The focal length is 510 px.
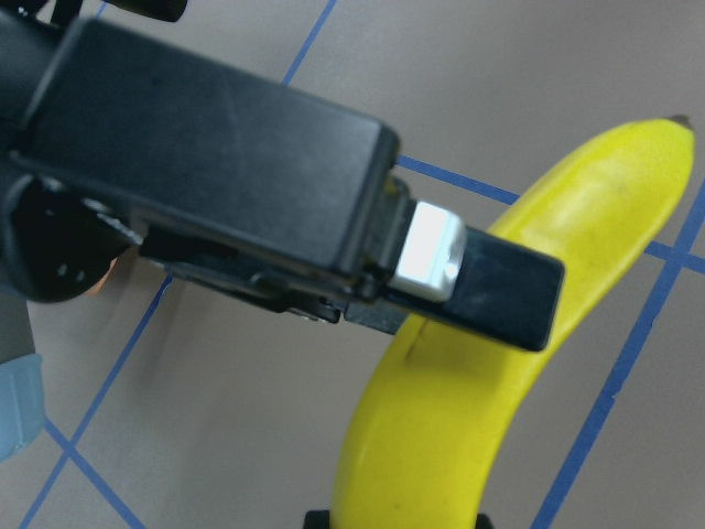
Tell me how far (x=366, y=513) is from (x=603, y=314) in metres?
0.290

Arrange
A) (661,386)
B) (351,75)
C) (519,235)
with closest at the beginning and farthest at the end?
(519,235) → (661,386) → (351,75)

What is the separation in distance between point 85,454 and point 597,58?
589 millimetres

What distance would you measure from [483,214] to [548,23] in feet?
0.594

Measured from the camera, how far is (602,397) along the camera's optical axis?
33.6 centimetres

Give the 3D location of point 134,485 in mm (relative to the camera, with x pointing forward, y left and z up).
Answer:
(466, 200, -205)

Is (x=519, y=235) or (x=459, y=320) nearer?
(x=459, y=320)

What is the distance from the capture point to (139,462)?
0.472 meters

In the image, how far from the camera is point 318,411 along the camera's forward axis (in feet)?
1.359

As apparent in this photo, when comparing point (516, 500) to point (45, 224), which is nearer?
point (45, 224)

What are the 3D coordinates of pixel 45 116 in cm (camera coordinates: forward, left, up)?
(9.2, 5.6, 2.7)

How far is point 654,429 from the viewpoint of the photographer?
31.9 cm

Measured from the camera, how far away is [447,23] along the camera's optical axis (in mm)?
481

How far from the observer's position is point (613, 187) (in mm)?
132

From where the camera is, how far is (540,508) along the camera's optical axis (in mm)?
331

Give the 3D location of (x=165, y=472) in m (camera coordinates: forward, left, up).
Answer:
(0.457, 0.168, -0.188)

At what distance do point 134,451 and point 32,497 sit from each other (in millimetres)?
139

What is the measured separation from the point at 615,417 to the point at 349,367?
19.4 centimetres

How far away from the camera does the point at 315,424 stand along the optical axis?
16.21 inches

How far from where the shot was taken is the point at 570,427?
0.338 meters

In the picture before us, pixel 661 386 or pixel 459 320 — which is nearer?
pixel 459 320

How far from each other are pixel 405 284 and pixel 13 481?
23.92 inches

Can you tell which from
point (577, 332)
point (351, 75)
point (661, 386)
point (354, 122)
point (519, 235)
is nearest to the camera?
point (354, 122)
